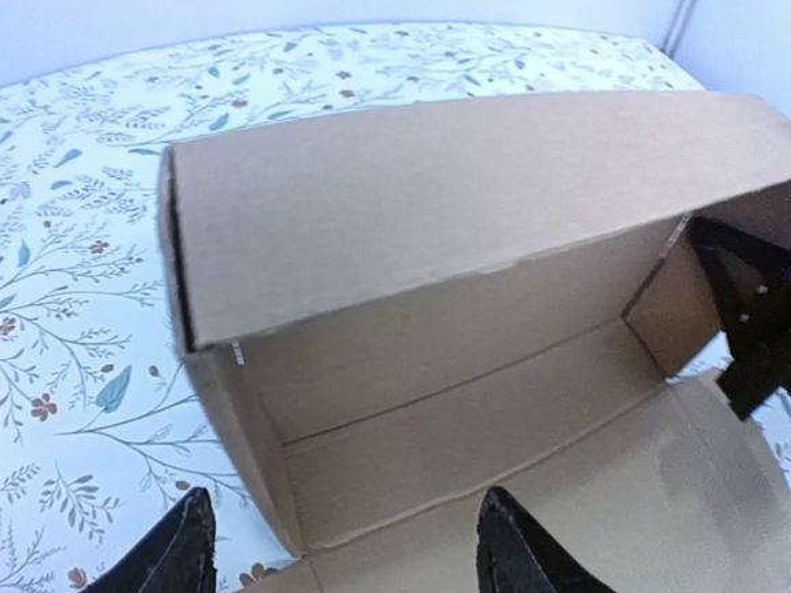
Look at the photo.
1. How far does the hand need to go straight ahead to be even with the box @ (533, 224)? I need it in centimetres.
3.7 cm
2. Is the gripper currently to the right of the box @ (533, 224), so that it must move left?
no
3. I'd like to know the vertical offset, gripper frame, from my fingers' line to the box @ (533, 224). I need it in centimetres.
up by 5.3 cm
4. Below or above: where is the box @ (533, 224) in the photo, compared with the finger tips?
above
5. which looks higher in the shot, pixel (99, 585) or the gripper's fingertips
the gripper's fingertips
